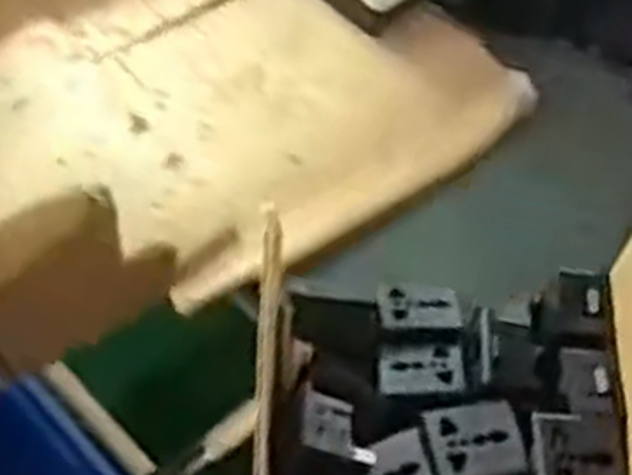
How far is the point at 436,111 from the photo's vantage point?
0.810m

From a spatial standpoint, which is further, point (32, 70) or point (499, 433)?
point (32, 70)

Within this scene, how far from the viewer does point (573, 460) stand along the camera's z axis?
21.18 inches

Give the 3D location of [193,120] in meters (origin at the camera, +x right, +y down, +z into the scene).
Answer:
(-0.078, -0.075, 0.791)

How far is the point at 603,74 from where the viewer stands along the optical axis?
831 mm

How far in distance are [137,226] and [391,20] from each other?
0.236m

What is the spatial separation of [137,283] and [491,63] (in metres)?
0.290

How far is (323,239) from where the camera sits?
0.762m

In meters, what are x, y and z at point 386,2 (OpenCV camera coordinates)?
(0.046, -0.153, 0.814)

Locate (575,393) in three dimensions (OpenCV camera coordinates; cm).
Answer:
(11.7, 7.1, 56.1)

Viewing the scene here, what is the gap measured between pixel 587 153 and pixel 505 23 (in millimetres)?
104

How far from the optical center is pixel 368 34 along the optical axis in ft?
2.753

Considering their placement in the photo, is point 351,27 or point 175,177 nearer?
point 175,177

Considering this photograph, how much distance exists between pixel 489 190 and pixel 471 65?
84 mm

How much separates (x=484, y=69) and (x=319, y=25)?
0.114m

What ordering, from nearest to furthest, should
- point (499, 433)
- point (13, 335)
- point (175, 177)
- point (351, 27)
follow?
point (499, 433) < point (13, 335) < point (175, 177) < point (351, 27)

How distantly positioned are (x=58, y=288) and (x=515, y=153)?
328 mm

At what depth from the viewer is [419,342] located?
59.6cm

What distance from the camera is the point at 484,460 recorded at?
541mm

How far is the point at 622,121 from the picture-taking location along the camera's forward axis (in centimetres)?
82.3

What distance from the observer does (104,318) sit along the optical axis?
0.709 m

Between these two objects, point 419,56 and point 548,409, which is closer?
point 548,409

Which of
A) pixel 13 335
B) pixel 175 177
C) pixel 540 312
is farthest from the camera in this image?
pixel 175 177
